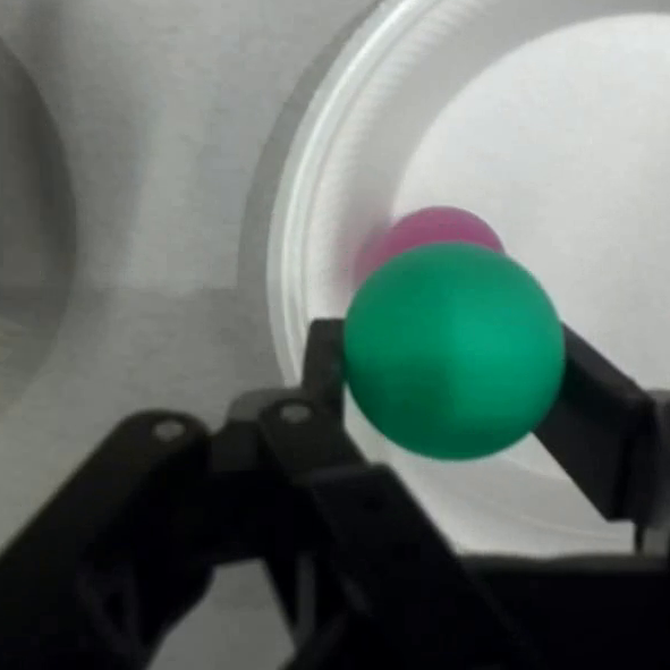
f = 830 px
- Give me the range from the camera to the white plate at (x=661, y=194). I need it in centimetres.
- 26.8 centimetres
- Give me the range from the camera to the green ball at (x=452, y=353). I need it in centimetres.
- 14.6 centimetres
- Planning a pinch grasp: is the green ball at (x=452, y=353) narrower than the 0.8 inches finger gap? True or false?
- False
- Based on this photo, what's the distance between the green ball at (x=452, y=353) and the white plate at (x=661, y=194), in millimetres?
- 157 millimetres
